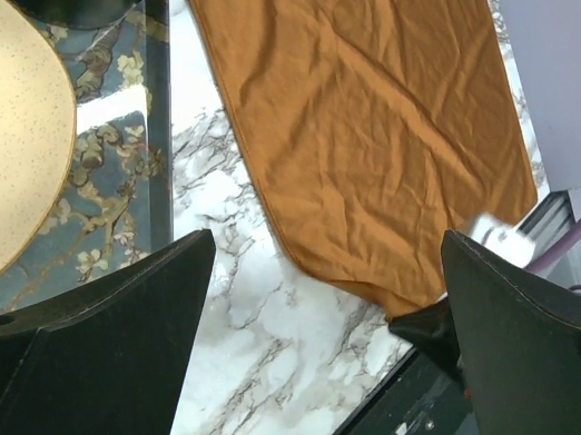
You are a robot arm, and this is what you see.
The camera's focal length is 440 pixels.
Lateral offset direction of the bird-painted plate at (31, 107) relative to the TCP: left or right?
Left.
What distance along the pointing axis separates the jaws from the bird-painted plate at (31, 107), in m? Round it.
Around 0.12 m.
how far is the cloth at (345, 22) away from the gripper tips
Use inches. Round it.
Around 14 in.
